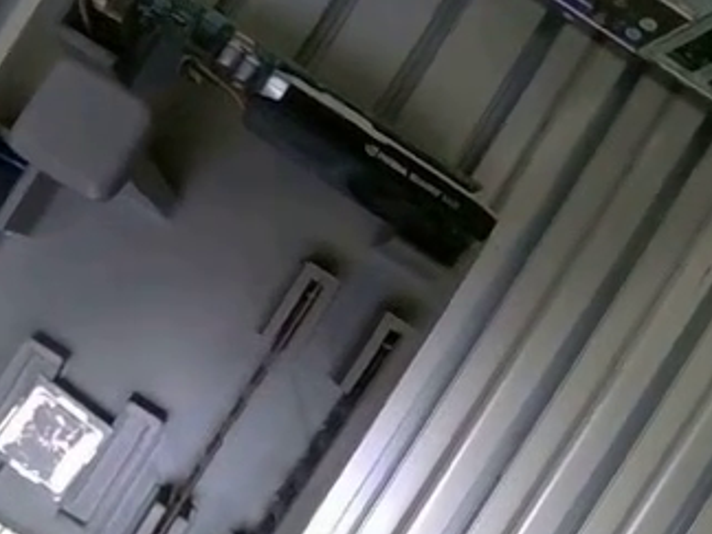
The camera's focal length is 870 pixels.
Are the camera and pixel 170,159 separated by more than 20 cm? Write 1 for yes and 0 for no.
1
Calculate the distance from the ram at 229,416 to pixel 170,159. Use cm.
10.7 cm
Compute the norm of the vector from pixel 579,203 to pixel 143,249. Use cm.
18.1 cm
What depth would a depth sensor at the camera report for pixel 194,521, in cm?
34.7 cm
Quick one: depth of the ram at 229,416, in cm?
34.8 cm
I'm trying to figure out if pixel 256,132 or pixel 451,510 is closer to the camera. Which?
Pixel 256,132
Work out how far pixel 559,387 is from the camera's viewpoint. Use cm.
37.5 cm
